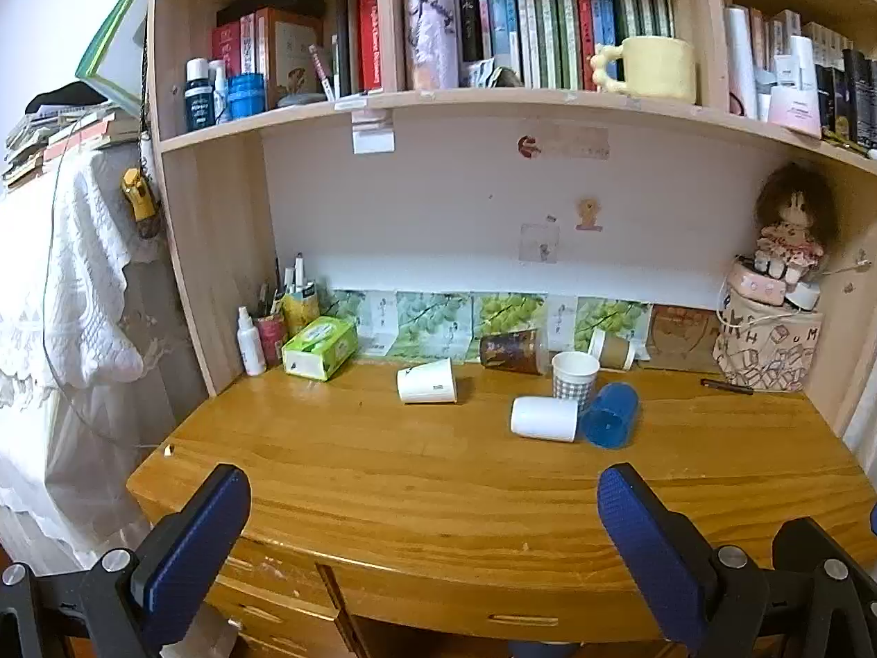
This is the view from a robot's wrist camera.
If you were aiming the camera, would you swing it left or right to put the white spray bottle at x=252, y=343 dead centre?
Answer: Left
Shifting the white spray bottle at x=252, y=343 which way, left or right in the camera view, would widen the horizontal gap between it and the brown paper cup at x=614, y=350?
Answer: Left
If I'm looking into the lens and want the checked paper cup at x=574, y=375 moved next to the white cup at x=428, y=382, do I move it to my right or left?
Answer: Right
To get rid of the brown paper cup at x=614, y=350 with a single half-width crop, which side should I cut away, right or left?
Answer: Right
